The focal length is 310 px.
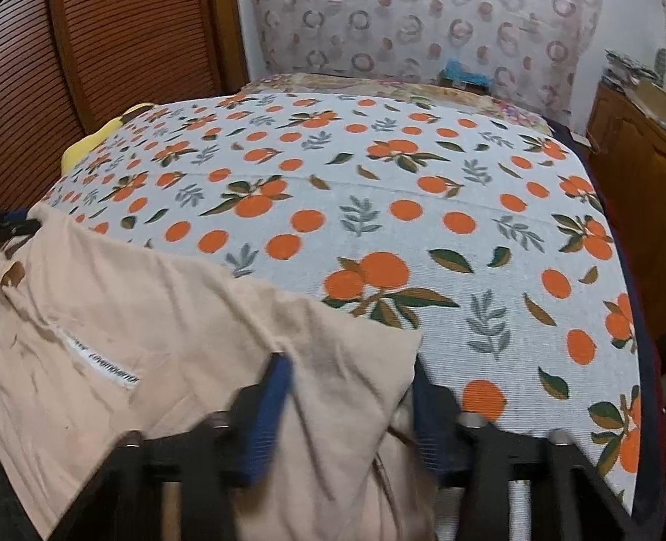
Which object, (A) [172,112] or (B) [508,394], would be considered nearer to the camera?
(B) [508,394]

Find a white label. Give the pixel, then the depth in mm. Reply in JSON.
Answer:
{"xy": [96, 360], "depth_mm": 120}

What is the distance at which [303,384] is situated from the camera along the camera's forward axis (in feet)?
0.358

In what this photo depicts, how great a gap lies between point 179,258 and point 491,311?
16.4 centimetres

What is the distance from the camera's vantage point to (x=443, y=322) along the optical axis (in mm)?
131

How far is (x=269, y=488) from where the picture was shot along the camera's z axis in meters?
0.084

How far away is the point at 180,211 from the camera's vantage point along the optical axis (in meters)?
0.195

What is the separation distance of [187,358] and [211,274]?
44 mm

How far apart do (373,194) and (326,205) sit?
0.100 feet

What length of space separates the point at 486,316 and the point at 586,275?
80mm

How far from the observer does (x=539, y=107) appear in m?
1.428

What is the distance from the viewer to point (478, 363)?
0.386ft

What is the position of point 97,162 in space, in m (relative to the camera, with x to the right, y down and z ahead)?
(-0.310, -0.145, 0.303)

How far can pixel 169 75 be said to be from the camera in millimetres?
927

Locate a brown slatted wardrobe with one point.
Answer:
(71,52)

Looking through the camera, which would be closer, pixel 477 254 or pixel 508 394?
pixel 508 394

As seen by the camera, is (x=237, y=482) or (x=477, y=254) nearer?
(x=237, y=482)

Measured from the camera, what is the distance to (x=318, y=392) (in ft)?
0.350

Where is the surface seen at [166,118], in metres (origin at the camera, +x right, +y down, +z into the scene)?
(-0.234, -0.215, 0.354)
